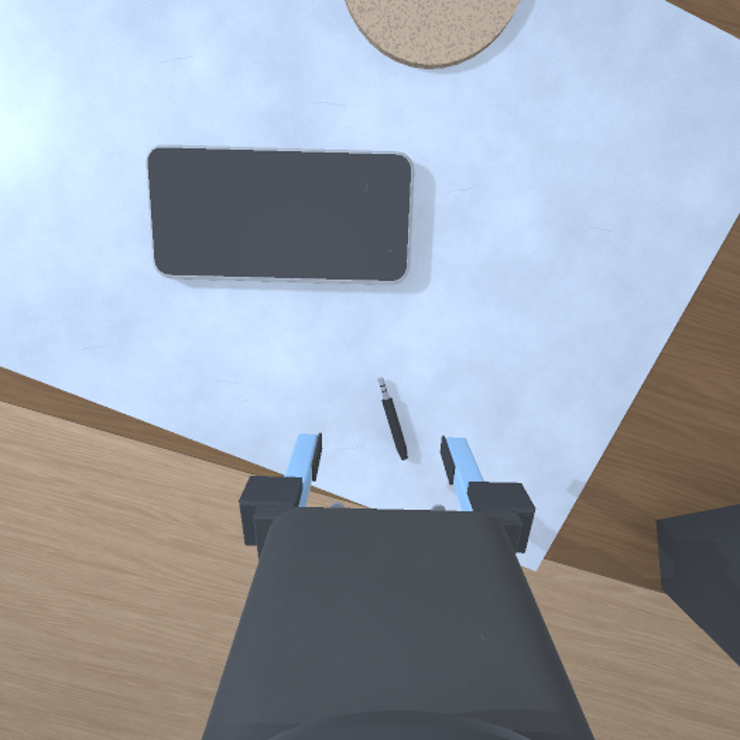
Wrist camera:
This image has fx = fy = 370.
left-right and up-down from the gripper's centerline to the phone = 56mm left, 107mm up
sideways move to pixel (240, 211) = 78mm left
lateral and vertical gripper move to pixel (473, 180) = 52mm right, 125mm up
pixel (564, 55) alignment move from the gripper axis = 97mm right, 186mm up
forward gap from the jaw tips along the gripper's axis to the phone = 61mm
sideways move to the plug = 9mm right
